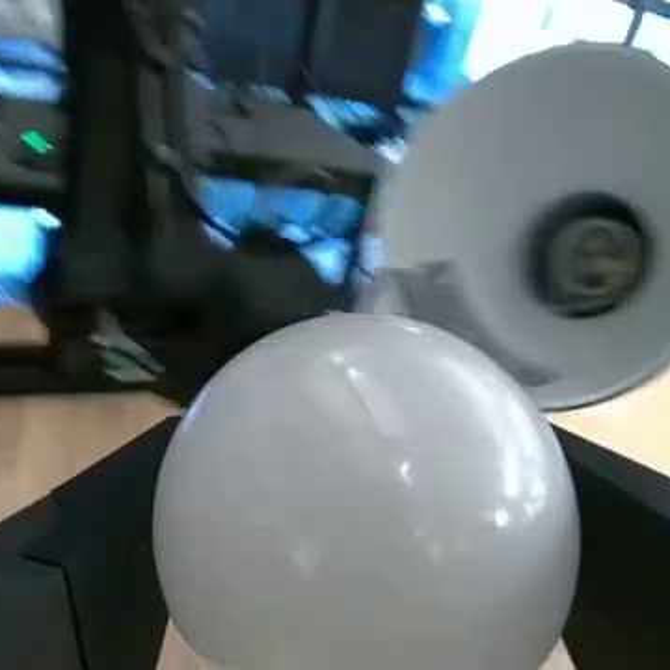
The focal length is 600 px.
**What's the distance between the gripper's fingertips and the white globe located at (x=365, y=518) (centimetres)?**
about 4.0 centimetres

